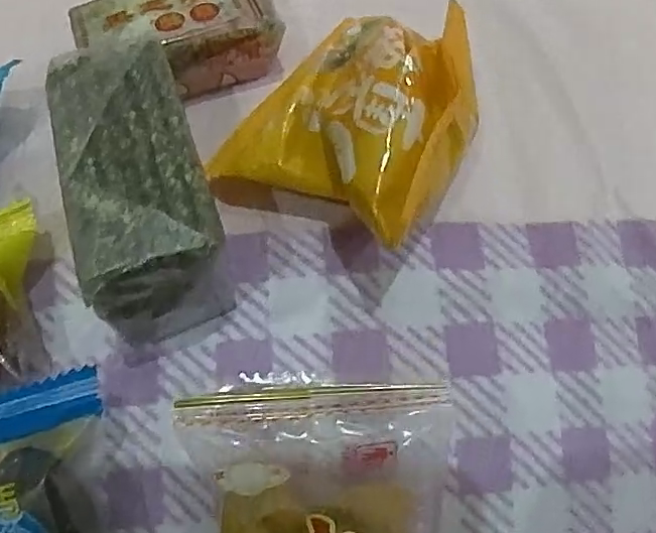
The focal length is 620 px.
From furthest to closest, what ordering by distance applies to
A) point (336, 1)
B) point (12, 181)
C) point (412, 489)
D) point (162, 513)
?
1. point (336, 1)
2. point (12, 181)
3. point (162, 513)
4. point (412, 489)

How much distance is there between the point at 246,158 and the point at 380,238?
40 millimetres

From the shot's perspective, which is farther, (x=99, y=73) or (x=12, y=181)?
(x=12, y=181)

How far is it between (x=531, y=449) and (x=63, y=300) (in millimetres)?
113

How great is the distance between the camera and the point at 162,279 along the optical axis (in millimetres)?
107

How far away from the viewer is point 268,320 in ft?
0.450

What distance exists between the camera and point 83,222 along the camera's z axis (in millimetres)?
107

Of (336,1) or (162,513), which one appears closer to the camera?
(162,513)

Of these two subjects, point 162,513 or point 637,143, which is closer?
point 162,513

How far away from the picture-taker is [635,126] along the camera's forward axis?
0.168m

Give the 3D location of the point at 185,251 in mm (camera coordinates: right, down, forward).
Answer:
(-24, -3, 104)

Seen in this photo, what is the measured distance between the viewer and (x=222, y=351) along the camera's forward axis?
134 millimetres

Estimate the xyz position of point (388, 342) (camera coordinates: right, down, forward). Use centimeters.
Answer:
(1.3, 1.7, 13.7)

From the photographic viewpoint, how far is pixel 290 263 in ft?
0.468

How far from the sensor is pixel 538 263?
0.147 m

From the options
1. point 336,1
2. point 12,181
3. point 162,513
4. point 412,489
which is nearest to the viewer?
point 412,489

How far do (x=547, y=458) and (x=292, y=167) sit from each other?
0.086 meters

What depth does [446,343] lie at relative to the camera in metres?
0.138

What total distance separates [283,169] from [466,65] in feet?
0.151

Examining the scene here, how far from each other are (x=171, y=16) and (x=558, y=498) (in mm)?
146

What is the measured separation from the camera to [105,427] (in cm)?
12.5

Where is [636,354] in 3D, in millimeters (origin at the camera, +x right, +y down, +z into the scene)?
(76, 18, 139)

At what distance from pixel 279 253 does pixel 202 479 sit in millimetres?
54
